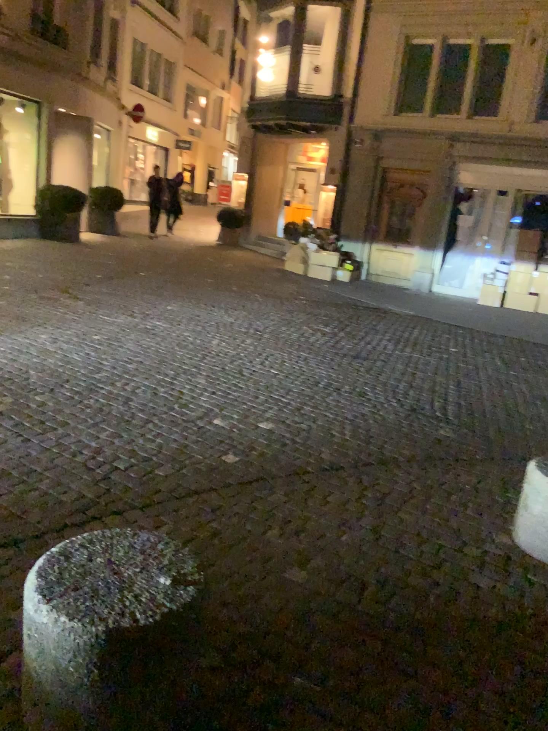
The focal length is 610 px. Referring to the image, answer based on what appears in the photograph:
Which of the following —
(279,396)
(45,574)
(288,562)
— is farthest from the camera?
(279,396)

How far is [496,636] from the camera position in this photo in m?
2.20

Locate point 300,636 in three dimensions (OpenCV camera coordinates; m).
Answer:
(0.09, 0.96, 2.07)

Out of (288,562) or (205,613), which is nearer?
(205,613)

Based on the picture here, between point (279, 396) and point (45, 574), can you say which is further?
point (279, 396)

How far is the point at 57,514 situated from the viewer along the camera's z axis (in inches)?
105

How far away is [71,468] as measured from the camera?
10.1ft

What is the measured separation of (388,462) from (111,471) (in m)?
1.65

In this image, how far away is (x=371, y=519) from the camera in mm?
2959

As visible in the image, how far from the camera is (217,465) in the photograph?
336cm

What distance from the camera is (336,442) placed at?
3934 millimetres

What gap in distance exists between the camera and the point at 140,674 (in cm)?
151

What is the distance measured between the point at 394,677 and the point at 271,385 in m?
3.09

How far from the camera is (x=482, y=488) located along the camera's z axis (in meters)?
3.50

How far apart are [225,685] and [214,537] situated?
0.86 meters

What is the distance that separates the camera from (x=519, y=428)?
4719 millimetres

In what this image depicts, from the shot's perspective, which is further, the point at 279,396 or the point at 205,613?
the point at 279,396

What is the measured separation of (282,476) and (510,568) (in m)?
1.23

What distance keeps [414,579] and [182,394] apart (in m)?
2.36

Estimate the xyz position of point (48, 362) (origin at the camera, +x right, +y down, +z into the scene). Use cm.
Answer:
(-170, 4, 457)

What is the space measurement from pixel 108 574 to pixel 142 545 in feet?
0.56

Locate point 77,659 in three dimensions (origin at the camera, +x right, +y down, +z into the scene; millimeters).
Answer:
(-477, 736, 1474)

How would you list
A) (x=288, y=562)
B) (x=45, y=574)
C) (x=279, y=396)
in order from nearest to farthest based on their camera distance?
(x=45, y=574) < (x=288, y=562) < (x=279, y=396)
